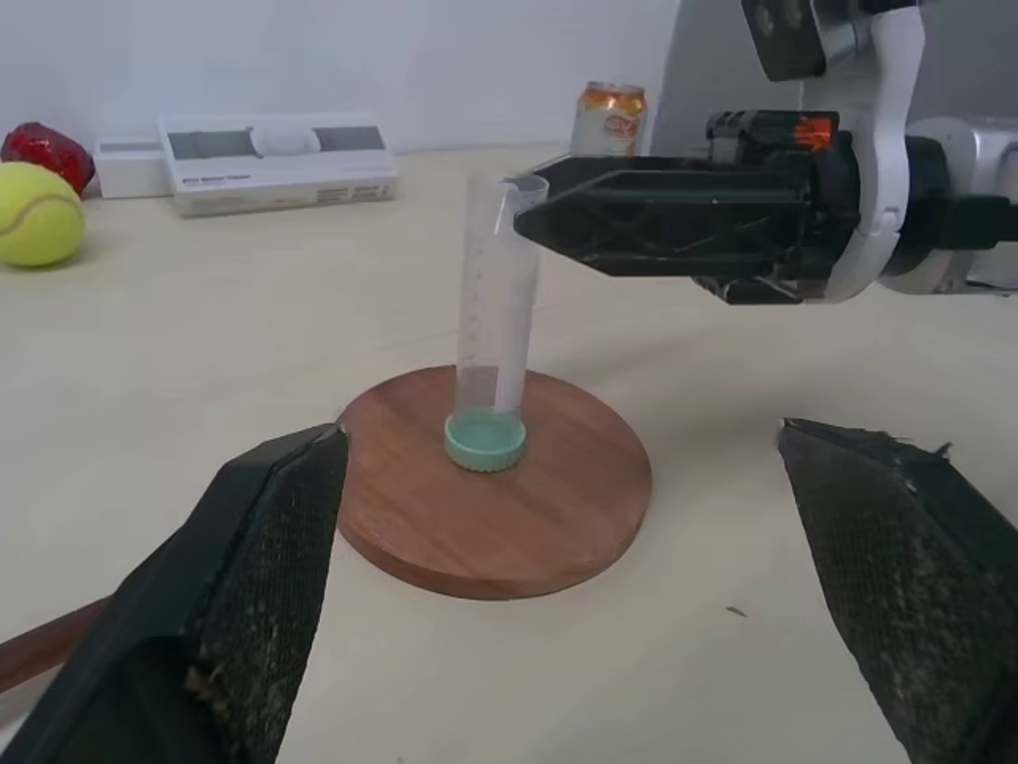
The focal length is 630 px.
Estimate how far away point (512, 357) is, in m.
0.239
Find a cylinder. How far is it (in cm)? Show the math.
Pixel: (485, 430)
Opposite edges: (460, 319), (529, 325)
Size in pixels = √((529 − 460)² + (325 − 319)²) = 69 px
True size ≈ 2.6 cm
Distance = focal length × true size ÷ size in pixels = 630 × 2.6 ÷ 69 = 23.7 cm
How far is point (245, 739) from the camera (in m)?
0.064
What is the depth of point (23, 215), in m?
0.381
